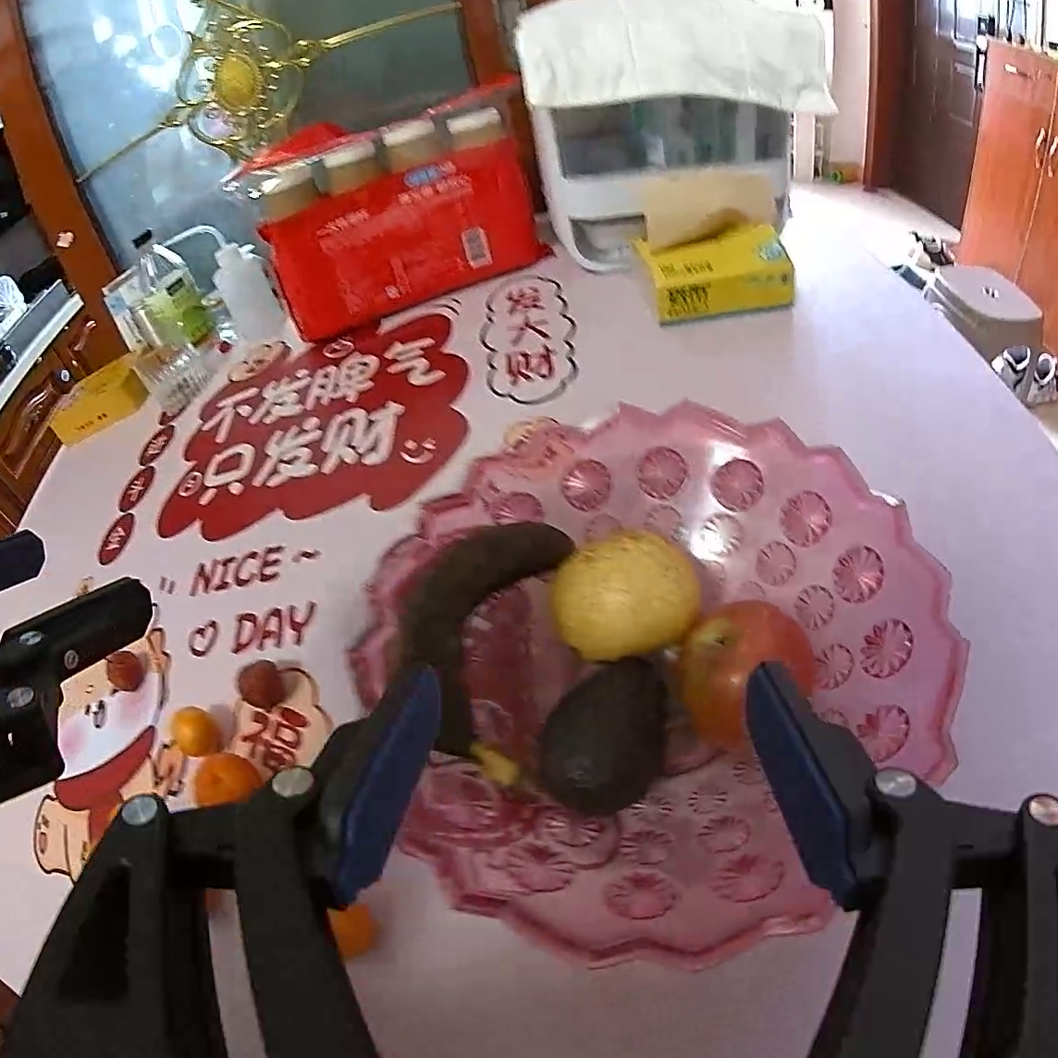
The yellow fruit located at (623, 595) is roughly 6.8 cm across.
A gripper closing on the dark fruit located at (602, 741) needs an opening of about 5.3 cm.
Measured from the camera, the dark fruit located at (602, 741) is 21.8 cm away.
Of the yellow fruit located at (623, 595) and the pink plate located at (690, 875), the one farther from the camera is the yellow fruit.
